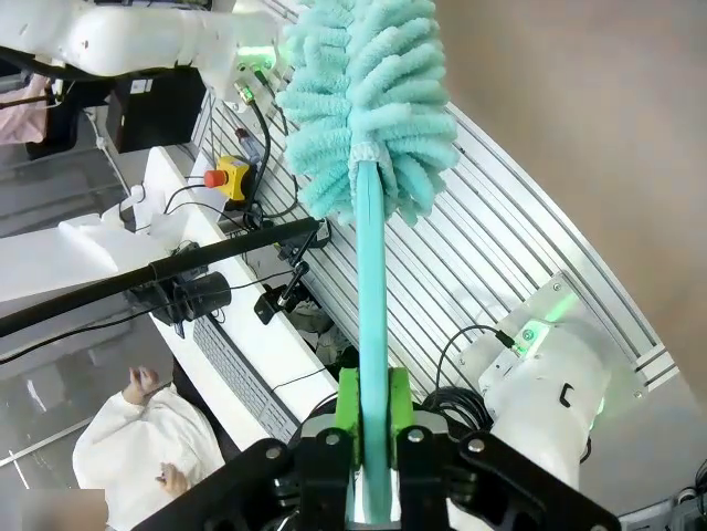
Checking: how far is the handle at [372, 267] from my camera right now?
12.6 cm.
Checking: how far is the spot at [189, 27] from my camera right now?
53.4 cm.
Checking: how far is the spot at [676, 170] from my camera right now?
26.5 cm.
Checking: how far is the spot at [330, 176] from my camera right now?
13.8 cm.
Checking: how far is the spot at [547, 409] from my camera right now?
36.2 cm.
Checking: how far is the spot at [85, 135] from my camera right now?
353.3 cm.
